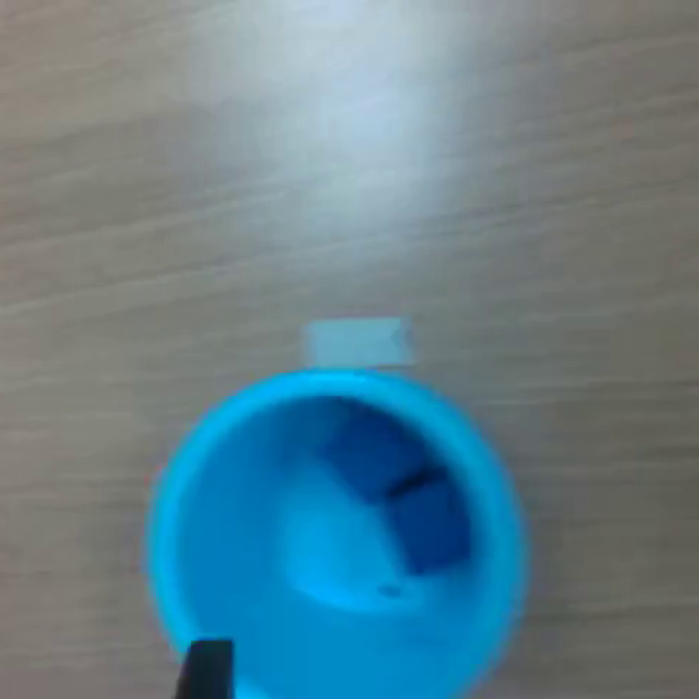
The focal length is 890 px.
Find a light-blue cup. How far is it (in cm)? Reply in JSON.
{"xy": [267, 559], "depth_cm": 29.8}
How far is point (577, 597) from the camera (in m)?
0.29
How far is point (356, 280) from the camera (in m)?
0.30
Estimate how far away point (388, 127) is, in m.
0.29
